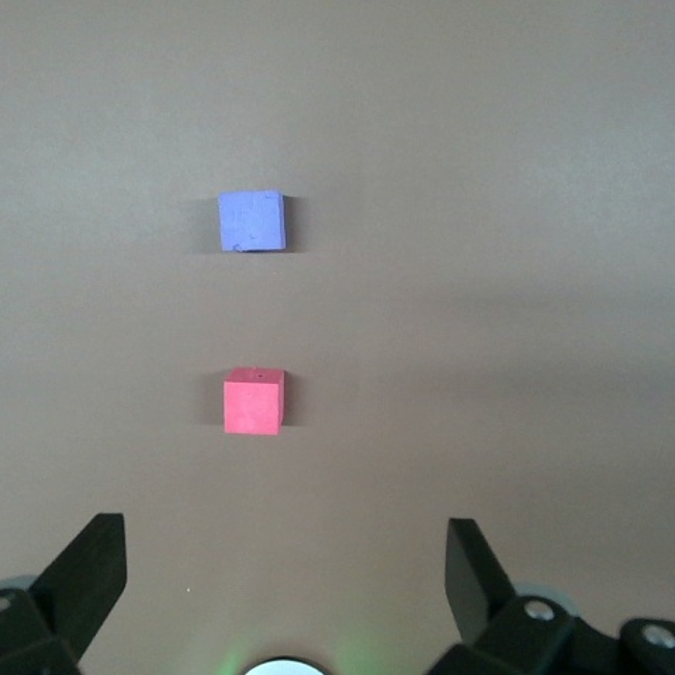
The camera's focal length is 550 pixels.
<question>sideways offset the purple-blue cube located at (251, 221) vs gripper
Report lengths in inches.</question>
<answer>2.4 in to the left</answer>
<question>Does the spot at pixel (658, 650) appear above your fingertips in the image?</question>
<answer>No</answer>
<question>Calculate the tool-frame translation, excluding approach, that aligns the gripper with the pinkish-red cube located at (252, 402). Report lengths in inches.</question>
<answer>2.6 in to the left, then 1.6 in down</answer>
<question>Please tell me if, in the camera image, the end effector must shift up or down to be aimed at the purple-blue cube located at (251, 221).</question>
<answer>Up</answer>
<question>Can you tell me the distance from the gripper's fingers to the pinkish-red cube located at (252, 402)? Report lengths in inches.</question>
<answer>17.2 in</answer>
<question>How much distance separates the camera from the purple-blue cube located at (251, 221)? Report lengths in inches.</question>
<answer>21.9 in</answer>
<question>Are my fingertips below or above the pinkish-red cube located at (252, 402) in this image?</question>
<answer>Below</answer>
